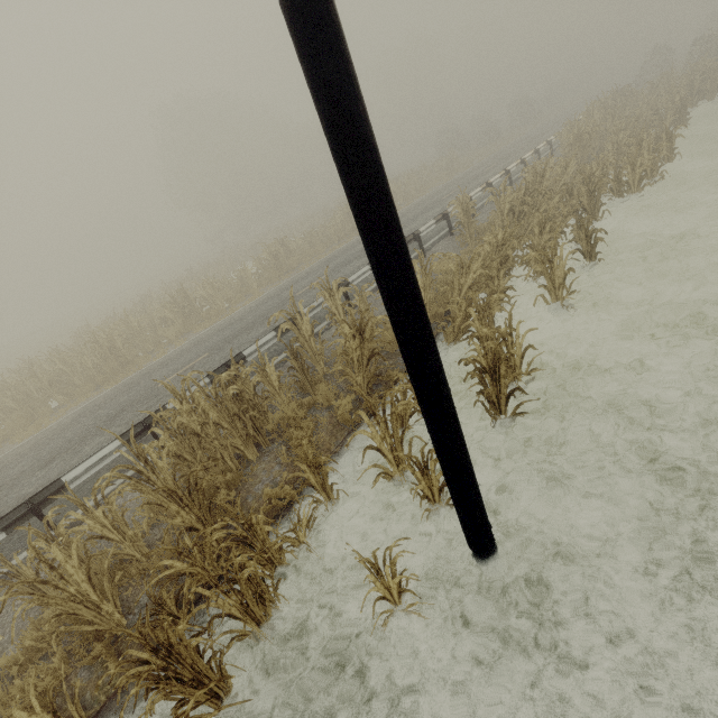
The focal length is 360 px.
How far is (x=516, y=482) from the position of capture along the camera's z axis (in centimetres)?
479

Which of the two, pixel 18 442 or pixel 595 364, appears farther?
pixel 18 442

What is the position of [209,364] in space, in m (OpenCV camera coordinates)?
(-4.48, 0.15, 10.75)

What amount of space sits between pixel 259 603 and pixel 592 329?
7366 millimetres

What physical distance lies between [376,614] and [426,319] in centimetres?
346

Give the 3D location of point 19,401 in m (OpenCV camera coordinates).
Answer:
(-12.91, 1.60, 13.66)

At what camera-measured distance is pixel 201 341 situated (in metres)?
13.5

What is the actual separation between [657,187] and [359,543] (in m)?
15.4

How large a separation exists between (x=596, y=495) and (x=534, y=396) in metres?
2.06

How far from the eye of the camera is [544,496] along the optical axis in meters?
4.49

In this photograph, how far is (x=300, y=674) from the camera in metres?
3.75

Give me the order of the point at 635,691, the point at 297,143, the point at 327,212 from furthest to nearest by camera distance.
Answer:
the point at 297,143
the point at 327,212
the point at 635,691

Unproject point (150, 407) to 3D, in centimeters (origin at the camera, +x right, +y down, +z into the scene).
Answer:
(-549, 129, 947)

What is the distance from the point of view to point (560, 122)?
3141cm

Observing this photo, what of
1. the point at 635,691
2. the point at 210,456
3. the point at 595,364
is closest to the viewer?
the point at 635,691

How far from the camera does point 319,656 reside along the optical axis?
383 centimetres

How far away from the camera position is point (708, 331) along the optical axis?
5977 mm

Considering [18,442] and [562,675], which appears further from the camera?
[18,442]

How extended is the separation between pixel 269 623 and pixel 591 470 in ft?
14.1

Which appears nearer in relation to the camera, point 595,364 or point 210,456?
point 210,456

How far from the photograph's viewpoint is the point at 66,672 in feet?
13.4

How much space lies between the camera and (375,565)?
3.36 m
